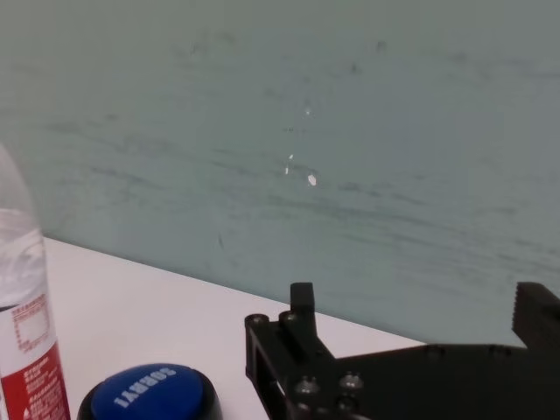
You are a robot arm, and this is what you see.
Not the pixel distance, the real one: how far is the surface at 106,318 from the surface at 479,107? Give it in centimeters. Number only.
37
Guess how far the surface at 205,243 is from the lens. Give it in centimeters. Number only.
56
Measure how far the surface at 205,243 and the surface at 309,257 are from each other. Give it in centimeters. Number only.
13
